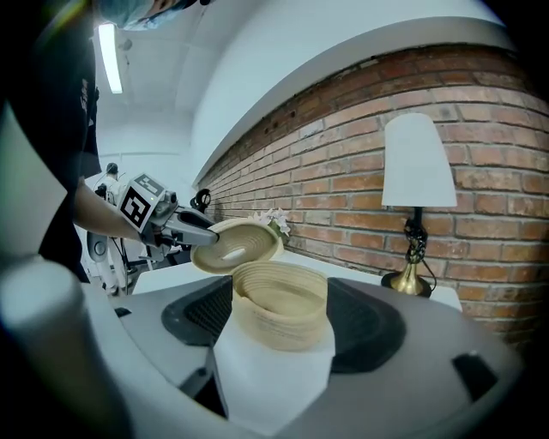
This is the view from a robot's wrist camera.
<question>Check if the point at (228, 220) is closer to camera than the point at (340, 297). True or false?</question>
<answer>False</answer>
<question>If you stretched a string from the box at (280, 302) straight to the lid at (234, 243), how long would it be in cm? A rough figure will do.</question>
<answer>About 17cm</answer>
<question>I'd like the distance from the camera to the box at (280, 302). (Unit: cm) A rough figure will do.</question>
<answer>About 27cm</answer>
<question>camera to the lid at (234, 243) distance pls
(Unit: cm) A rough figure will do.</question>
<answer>About 30cm</answer>
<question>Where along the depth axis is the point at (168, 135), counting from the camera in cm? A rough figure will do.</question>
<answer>About 202cm</answer>
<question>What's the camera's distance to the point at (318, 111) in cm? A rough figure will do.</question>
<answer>About 41cm</answer>
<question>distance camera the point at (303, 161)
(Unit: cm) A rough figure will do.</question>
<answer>About 50cm</answer>
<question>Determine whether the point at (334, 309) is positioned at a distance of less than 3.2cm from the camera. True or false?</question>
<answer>False</answer>
